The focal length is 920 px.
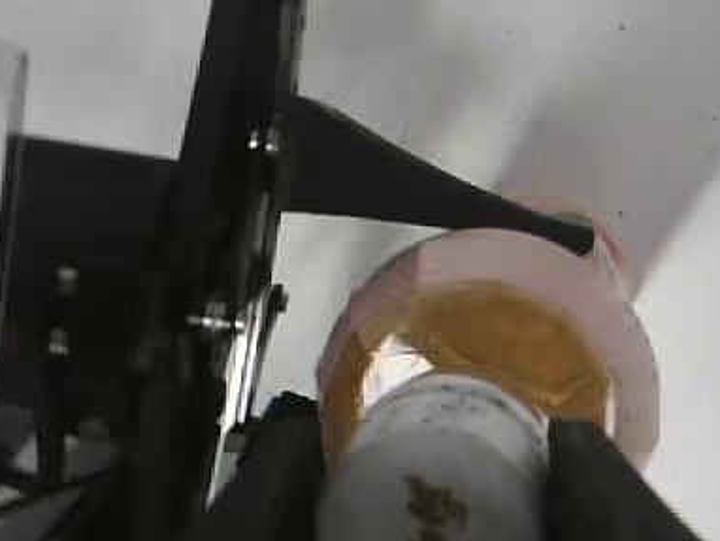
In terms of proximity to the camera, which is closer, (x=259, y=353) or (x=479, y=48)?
(x=259, y=353)

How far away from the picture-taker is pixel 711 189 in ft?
0.985

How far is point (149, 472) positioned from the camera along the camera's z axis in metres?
0.202

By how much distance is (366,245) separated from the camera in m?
0.336

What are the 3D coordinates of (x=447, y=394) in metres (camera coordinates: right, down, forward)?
(0.011, 0.016, 0.119)

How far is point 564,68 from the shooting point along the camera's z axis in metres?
0.307

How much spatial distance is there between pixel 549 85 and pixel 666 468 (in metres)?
0.140

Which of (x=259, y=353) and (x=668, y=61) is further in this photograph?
(x=668, y=61)

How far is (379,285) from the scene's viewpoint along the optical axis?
0.166 meters

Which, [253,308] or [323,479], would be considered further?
[253,308]

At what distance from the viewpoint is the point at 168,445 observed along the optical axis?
0.655ft

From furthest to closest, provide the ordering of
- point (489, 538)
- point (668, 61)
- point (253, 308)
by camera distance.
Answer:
point (668, 61) → point (253, 308) → point (489, 538)

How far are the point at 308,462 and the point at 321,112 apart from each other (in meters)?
0.104

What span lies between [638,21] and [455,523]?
234mm

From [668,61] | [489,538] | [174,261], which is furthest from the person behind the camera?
[668,61]

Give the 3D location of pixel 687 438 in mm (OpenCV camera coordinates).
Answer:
(115, 59, 316)

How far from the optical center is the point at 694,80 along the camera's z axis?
0.296 meters

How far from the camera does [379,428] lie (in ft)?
0.368

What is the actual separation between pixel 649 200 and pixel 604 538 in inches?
9.36

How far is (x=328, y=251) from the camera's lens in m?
0.340

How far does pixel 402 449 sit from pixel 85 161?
0.112 meters

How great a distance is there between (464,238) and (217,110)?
64mm

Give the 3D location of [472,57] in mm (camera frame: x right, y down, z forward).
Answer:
(38, -73, 315)
